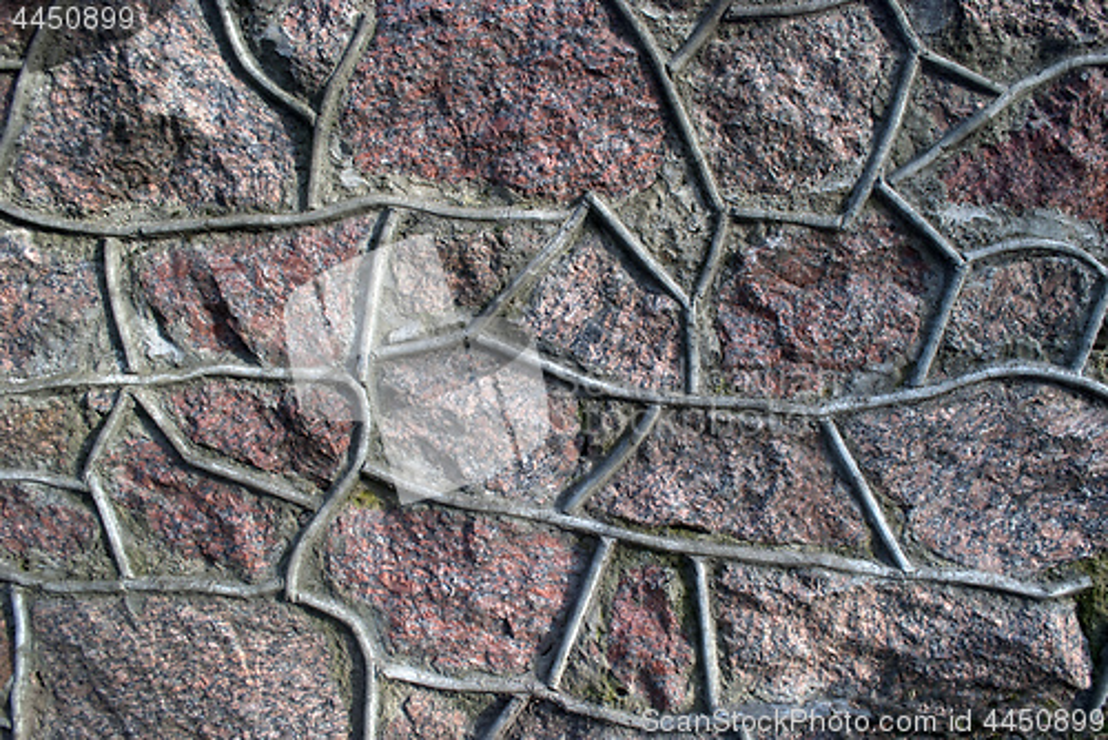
Where along the depth axis is the pink granite stone at x=894, y=645, counting from the camera? Roughly is fine.
Answer:
1020mm
Find the distance between the point at x=960, y=282 and the camera. Roughly is fine.
Answer:
1011mm
Q: distance between the point at x=927, y=85 and the pink granite stone at x=894, y=645? Roughly is fine.
Answer:
526mm
Tell me how far into the scene the point at x=652, y=100 sits, measured from the camera. Roughly is fine.
Answer:
1001mm
Looking at this photo, what's the depth of the point at x=614, y=43? Roughly is fine.
Answer:
993mm
Let me check the distance from the point at x=652, y=100 to the point at x=614, y=43. Roughly is fine.
Answer:
63mm
